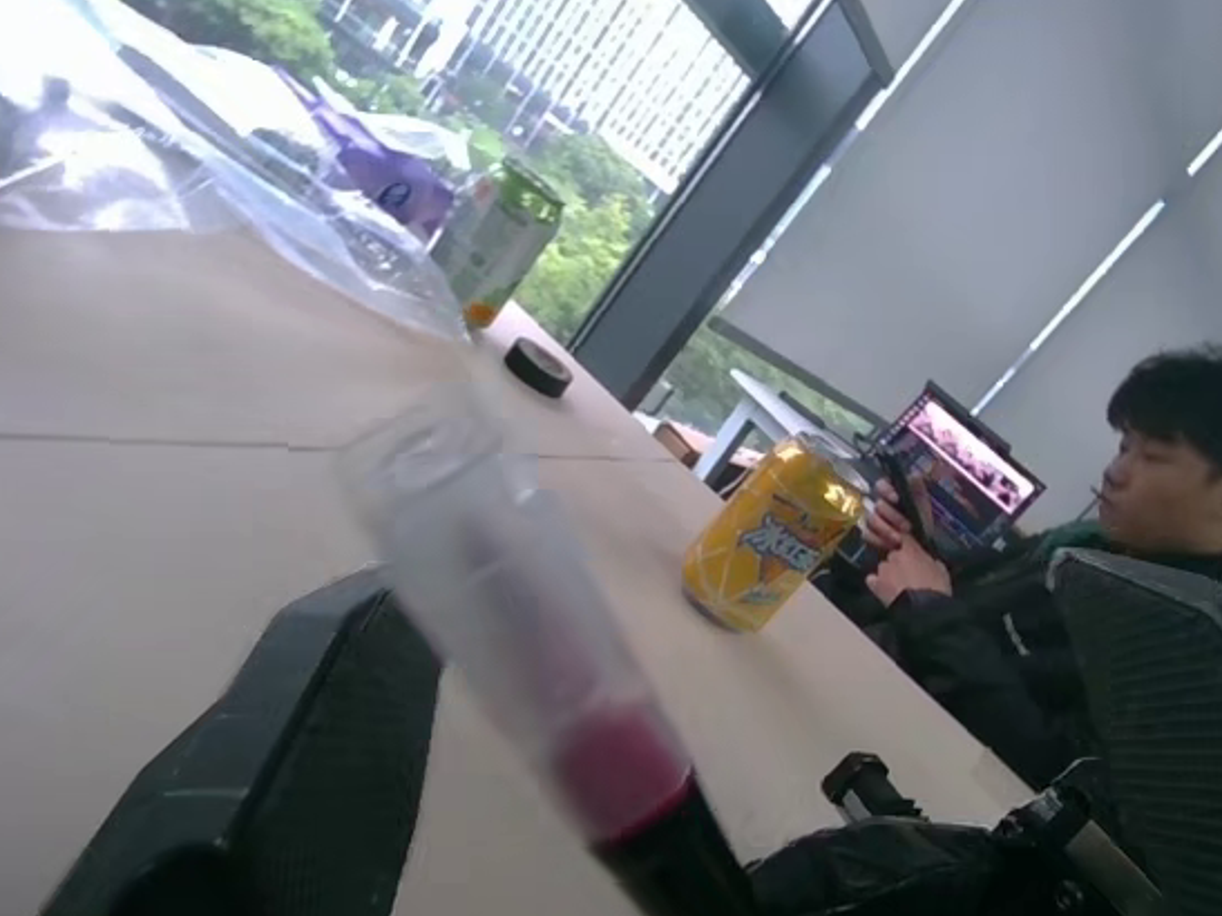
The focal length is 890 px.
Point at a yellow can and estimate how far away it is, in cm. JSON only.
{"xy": [798, 503], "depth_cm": 47.2}
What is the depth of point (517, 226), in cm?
58.4
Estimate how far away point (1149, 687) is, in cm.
8.3
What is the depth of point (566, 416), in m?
0.616
